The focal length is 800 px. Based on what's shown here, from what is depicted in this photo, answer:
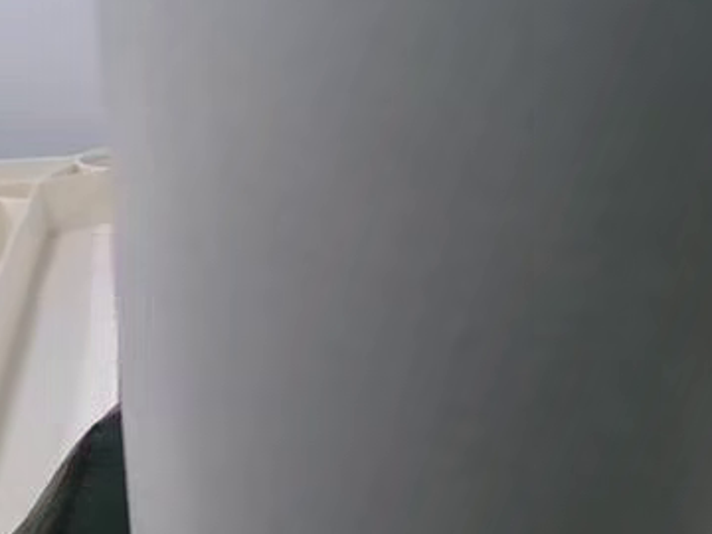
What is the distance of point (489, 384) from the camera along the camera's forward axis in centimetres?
4.7

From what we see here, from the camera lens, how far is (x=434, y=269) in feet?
0.148

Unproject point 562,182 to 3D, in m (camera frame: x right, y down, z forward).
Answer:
(0.011, -0.004, 0.043)

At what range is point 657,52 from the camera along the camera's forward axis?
41mm

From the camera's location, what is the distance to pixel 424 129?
4.3cm

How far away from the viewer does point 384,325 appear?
0.047m

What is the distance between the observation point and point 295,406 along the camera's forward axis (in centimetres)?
4.9

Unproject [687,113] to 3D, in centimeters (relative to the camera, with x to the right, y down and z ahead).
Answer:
(1.7, -0.8, 4.3)

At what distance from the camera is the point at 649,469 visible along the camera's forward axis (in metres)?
0.051

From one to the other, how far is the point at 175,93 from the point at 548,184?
22 millimetres

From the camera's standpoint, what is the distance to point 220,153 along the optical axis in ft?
0.152

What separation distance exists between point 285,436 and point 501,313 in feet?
0.050

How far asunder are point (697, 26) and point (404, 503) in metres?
0.031

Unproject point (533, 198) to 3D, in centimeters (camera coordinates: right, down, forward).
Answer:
(0.9, -0.4, 4.4)

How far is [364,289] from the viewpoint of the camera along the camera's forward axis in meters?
0.046
